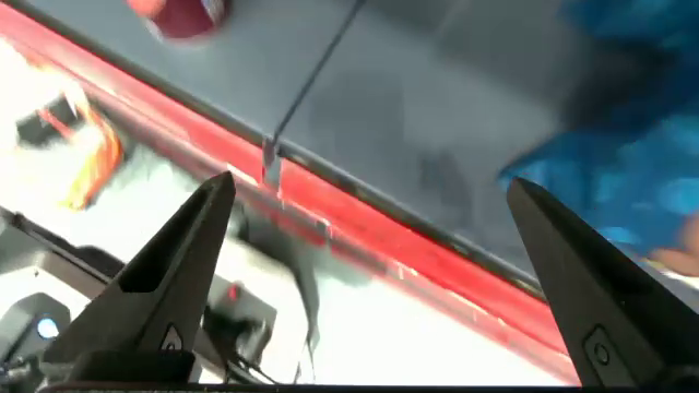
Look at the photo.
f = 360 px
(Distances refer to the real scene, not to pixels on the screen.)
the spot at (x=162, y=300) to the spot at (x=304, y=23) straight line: 24.1 centimeters.
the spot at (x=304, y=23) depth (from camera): 26.3 centimeters.
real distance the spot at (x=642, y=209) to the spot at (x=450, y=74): 14.1 centimeters.
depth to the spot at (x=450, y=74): 25.4 centimeters.
